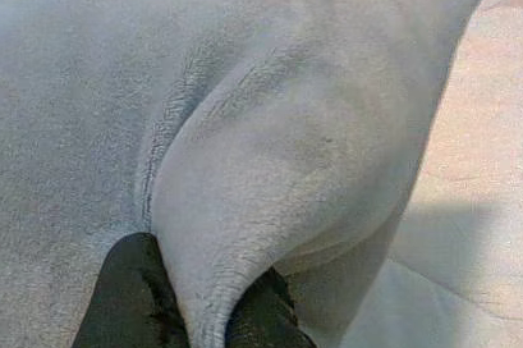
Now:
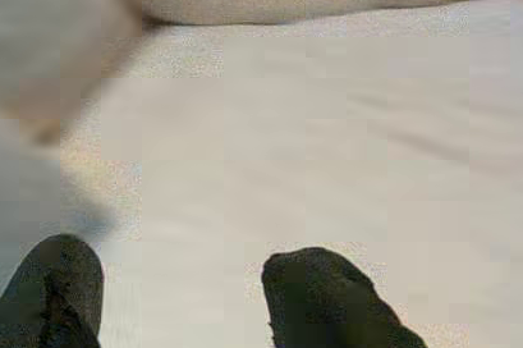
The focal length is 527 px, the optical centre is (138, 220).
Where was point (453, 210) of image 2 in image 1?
out of view
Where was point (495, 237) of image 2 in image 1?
out of view
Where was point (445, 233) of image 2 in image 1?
out of view
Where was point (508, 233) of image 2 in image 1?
out of view
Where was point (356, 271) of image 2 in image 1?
on the gripper
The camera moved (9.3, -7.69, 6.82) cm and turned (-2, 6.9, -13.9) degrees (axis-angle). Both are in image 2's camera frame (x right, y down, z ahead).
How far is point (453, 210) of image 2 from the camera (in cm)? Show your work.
In image 1: out of view, so can't triangulate
Depth by eye ≈ 45.6 cm
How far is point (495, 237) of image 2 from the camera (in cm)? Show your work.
In image 1: out of view, so can't triangulate
Depth by eye ≈ 42.0 cm
